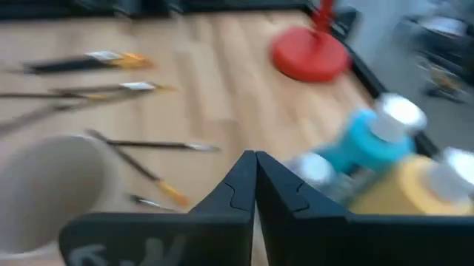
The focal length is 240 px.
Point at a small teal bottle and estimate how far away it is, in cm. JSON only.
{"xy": [375, 143], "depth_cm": 17.7}
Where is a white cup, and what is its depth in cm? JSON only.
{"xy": [61, 179], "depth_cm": 19.9}
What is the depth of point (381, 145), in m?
0.175
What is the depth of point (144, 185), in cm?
28.8
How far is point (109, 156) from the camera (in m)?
0.178
